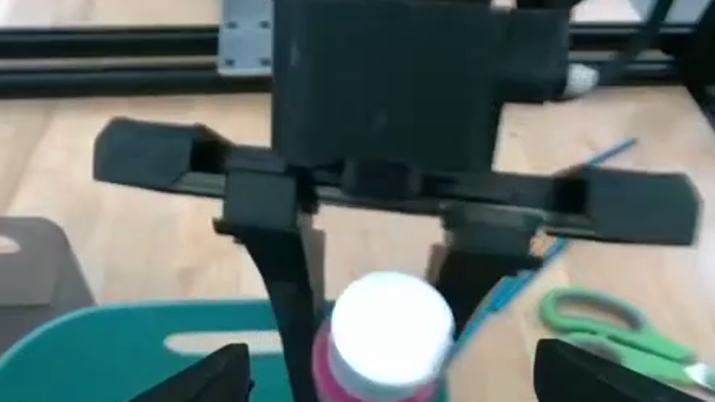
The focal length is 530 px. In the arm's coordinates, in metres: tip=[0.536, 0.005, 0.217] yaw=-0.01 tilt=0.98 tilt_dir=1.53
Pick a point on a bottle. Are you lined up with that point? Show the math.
Bottle: at (376, 359)
Spot straight below the gripper: (384, 373)
Error right in the picture: about -0.002 m
Error up in the picture: about 0.003 m
Picture right, in the arm's axes = (cos(yaw), sin(yaw)) = (cos(-0.01), sin(-0.01)) = (1.000, -0.010)
Picture up, in the arm's axes = (-sin(yaw), cos(yaw)) = (0.010, 1.000)
Move = error right * picture right + error up * picture up = -0.002 * (1.000, -0.010) + 0.003 * (0.010, 1.000) = (-0.002, 0.003) m
New position = tip + move = (0.536, 0.005) + (-0.002, 0.003) = (0.534, 0.008) m
Distance to move = sqrt((-0.002)^2 + 0.003^2) = 0.004 m
Lined up (within 0.02 m)? 0.004 < 0.02, so yes
